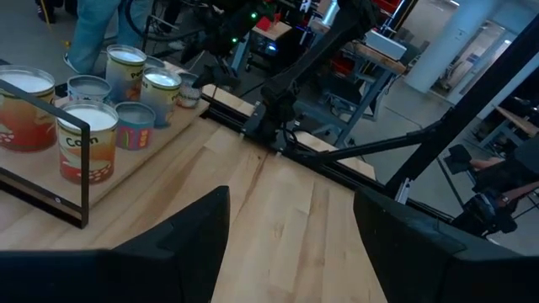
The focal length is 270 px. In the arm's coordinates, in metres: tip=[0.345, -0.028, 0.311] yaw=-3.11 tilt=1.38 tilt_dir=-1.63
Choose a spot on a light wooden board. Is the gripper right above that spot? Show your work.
Light wooden board: pixel (296, 260)
Where the gripper would land: below the picture
Gap right in the picture ≈ 0.177 m
Gap up in the picture ≈ 0.232 m
Picture right, in the arm's axes = (cos(yaw), sin(yaw)) = (cos(-3.11), sin(-3.11)) = (-1.000, -0.032)
Picture up, in the arm's axes = (-sin(yaw), cos(yaw)) = (0.032, -1.000)
Move = gap right × picture right + gap up × picture up = 0.177 × (-1.000, -0.032) + 0.232 × (0.032, -1.000) = (-0.170, -0.238) m
New position = tip + move = (0.345, -0.028) + (-0.170, -0.238) = (0.175, -0.266) m
Length of the move = √((-0.170)² + (-0.238)²) = 0.292 m
Lined up (within 0.02 m)? 0.292 ≥ 0.02, so no
